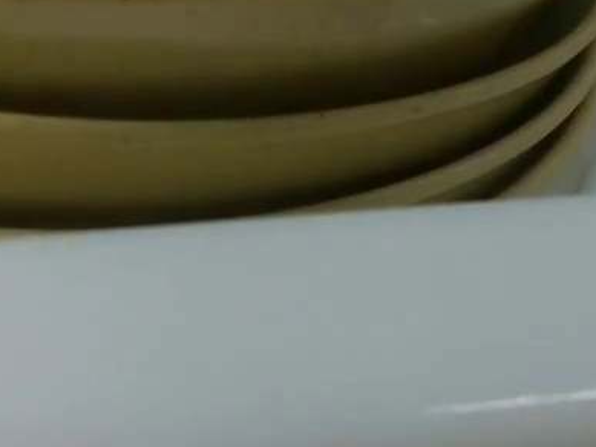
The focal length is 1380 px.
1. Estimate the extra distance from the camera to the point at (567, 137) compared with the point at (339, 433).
14.9 centimetres.
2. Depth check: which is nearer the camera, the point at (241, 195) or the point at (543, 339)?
The point at (543, 339).
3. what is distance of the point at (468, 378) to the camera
11.1 centimetres.
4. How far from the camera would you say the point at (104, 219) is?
20.3 centimetres.
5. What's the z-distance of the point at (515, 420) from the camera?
10.9 centimetres.
